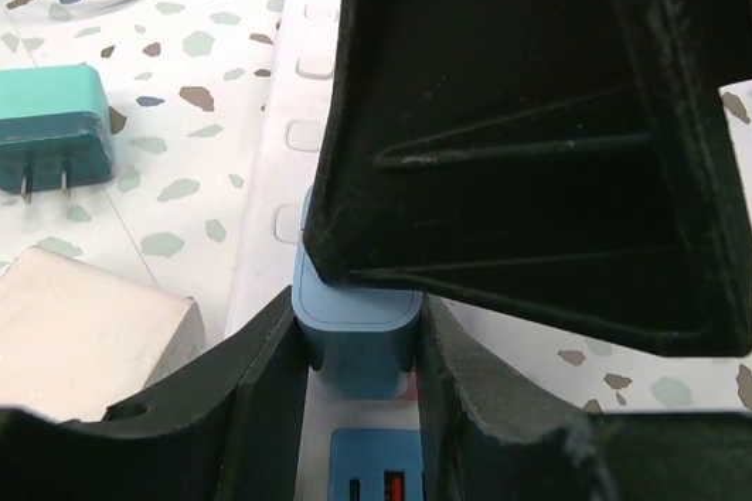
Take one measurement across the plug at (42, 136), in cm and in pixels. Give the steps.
Actual size: about 4.8 cm
Opposite edges: (37, 69), (46, 189)
Size in the image = sqrt((46 - 37)^2 + (189 - 69)^2) = 120 px
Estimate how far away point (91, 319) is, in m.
0.16
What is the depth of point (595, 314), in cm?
6.7
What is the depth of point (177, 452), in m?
0.06
